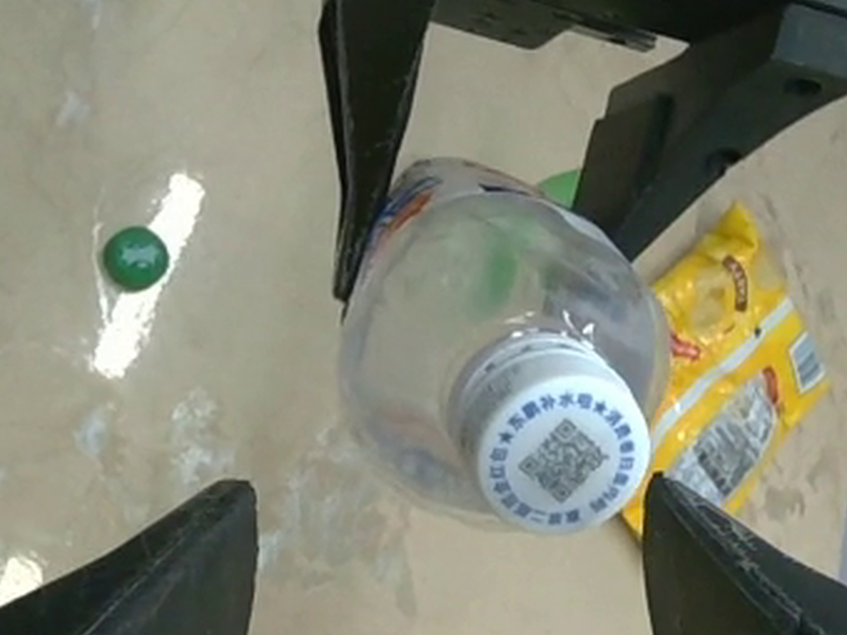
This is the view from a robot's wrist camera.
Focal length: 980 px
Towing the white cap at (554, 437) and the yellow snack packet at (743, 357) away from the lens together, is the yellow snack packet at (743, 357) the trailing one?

no

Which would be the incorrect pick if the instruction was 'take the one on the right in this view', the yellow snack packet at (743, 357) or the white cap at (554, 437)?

the white cap

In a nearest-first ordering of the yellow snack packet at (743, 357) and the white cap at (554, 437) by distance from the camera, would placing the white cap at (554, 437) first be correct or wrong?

correct

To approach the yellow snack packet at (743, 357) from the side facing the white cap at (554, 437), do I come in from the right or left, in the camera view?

left

